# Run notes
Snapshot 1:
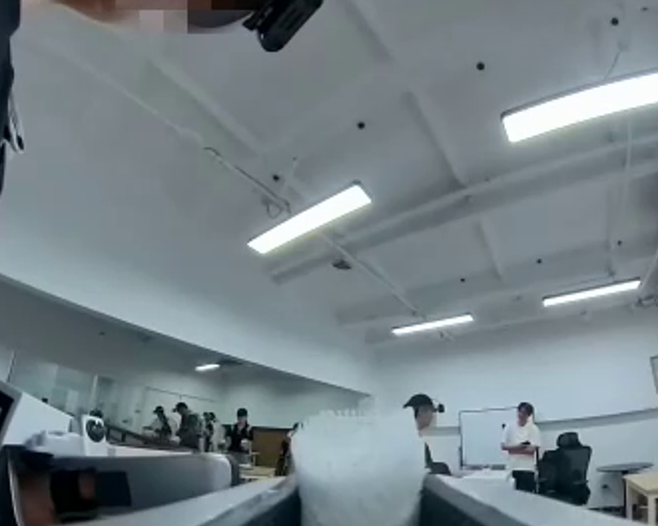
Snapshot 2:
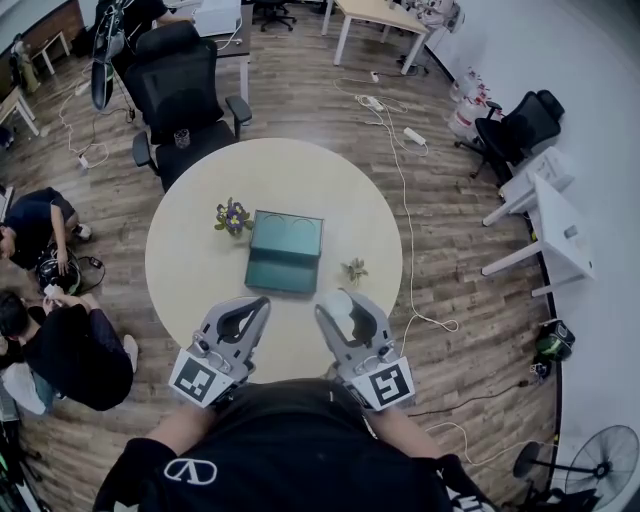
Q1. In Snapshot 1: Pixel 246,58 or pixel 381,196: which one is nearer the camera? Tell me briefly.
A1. That's pixel 246,58.

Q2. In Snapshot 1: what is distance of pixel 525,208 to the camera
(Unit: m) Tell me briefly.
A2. I'd estimate 3.05 metres.

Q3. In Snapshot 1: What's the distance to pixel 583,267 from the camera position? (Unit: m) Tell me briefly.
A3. It's 3.29 metres away.

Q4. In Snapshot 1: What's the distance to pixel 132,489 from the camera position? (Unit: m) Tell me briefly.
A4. Roughly 0.12 metres from the viewpoint.

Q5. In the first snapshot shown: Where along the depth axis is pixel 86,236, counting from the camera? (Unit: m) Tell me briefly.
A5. That's 2.73 metres.

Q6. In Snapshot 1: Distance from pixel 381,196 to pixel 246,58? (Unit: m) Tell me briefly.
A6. 1.90 metres

